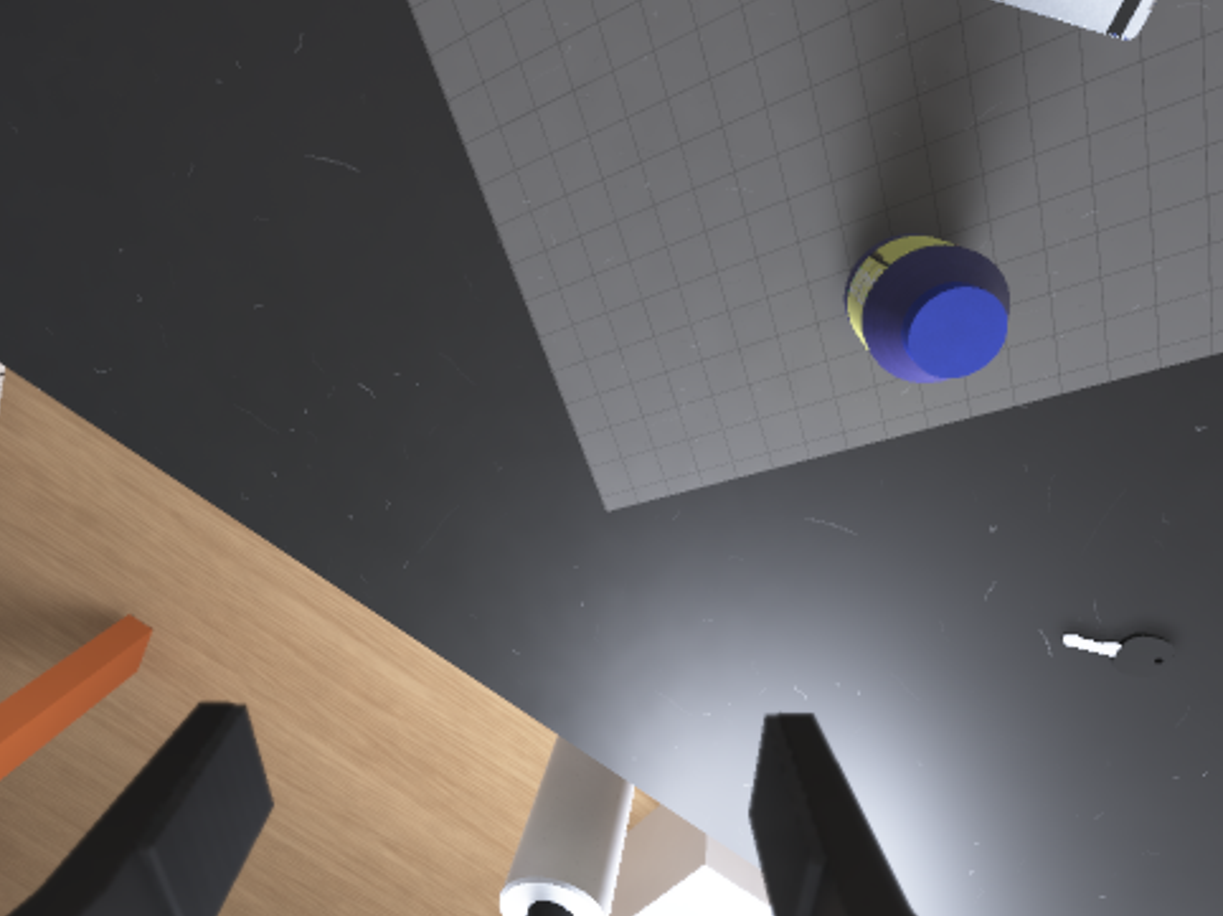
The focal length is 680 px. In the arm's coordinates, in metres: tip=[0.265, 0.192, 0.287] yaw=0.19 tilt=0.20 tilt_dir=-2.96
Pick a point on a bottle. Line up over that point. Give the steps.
Bottle: pixel (927, 308)
Where the gripper would land: (685, 342)
Error right in the image ≈ 0.086 m
Error up in the image ≈ 0.038 m
Image right, in the arm's axes = (cos(yaw), sin(yaw)) = (cos(0.19), sin(0.19)) = (0.982, 0.189)
Image up, in the arm's axes = (-sin(yaw), cos(yaw)) = (-0.189, 0.982)
Move = error right × image right + error up × image up = 0.086 × (0.982, 0.189) + 0.038 × (-0.189, 0.982) = (0.077, 0.054) m
Target = tip + move = (0.265, 0.192) + (0.077, 0.054) = (0.342, 0.246) m
Distance to move = √(0.077² + 0.054²) = 0.094 m
Lined up already (within 0.02 m)? 0.094 ≥ 0.02, so no
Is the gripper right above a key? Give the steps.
Key: pixel (1130, 653)
Where the gripper would land: (685, 342)
Error right in the image ≈ 0.249 m
Error up in the image ≈ -0.150 m
Image right, in the arm's axes = (cos(yaw), sin(yaw)) = (cos(0.19), sin(0.19)) = (0.982, 0.189)
Image up, in the arm's axes = (-sin(yaw), cos(yaw)) = (-0.189, 0.982)
Move = error right × image right + error up × image up = 0.249 × (0.982, 0.189) + (-0.150) × (-0.189, 0.982) = (0.273, -0.100) m
Target = tip + move = (0.265, 0.192) + (0.273, -0.100) = (0.538, 0.092) m
Distance to move = √(0.273² + (-0.100)²) = 0.291 m
Lined up (within 0.02 m)? 0.291 ≥ 0.02, so no
